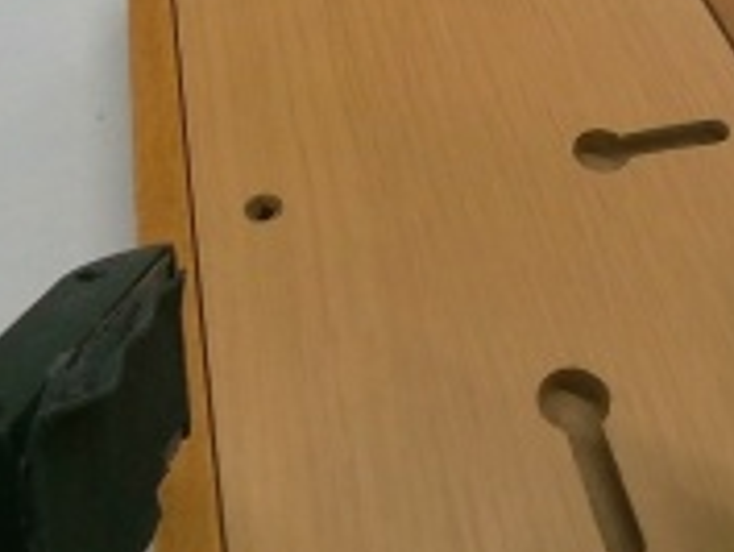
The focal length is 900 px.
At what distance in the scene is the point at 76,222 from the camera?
0.181m

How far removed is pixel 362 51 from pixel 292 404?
74 mm

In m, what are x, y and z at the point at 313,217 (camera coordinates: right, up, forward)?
(-0.009, 0.010, 0.152)

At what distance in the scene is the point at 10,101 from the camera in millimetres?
200

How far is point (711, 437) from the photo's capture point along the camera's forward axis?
126mm

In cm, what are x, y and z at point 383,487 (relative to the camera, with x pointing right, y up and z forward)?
(0.3, -2.9, 12.6)

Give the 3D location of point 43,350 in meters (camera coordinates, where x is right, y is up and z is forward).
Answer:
(-0.026, -0.006, 0.076)

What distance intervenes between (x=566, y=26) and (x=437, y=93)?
1.21 inches

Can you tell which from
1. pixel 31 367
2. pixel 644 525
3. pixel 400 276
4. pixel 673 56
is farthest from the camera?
pixel 673 56

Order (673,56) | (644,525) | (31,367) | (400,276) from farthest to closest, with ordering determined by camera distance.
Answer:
(673,56) > (400,276) > (644,525) > (31,367)

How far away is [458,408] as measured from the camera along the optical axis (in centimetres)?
13.1

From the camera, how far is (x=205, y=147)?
0.162 meters

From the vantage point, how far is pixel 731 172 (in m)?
0.151

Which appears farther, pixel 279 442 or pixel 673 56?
pixel 673 56

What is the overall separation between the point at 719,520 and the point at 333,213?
7.6cm

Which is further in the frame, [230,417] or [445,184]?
[445,184]

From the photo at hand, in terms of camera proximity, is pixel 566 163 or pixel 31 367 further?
pixel 566 163

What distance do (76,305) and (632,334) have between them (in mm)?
85

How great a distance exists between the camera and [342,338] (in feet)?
0.456

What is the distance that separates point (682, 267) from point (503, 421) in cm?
4.0

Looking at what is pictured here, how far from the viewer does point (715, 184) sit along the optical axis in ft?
0.494

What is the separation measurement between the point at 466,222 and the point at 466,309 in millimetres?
17

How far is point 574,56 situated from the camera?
0.168 m
